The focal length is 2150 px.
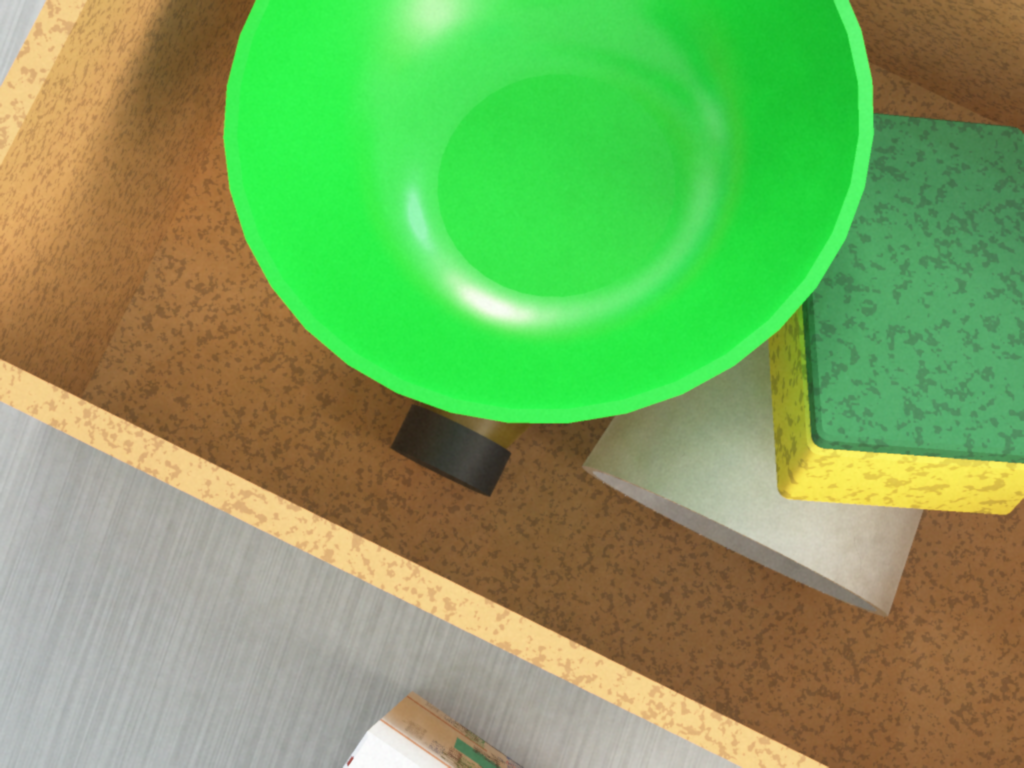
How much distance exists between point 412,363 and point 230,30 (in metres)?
0.140

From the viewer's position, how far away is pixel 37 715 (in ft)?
1.952

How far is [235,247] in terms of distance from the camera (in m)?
0.606

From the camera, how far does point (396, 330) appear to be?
1.591 feet

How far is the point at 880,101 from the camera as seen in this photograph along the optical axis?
0.611m

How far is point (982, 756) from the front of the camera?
1.943ft

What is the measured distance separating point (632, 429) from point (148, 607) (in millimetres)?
154

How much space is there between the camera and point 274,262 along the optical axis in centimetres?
46.1

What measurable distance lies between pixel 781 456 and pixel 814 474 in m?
0.013

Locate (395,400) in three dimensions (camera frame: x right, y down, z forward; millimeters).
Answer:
(-33, 5, 602)

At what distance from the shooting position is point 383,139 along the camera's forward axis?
510 mm

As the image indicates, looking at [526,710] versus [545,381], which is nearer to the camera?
[545,381]

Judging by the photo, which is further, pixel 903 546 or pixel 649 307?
pixel 903 546

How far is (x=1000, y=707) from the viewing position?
1.948 ft

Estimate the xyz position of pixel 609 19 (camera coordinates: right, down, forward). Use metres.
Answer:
(0.023, -0.087, 0.514)

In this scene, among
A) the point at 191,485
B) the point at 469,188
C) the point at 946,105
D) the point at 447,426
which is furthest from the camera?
the point at 946,105

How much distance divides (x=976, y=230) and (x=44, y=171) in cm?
20.9
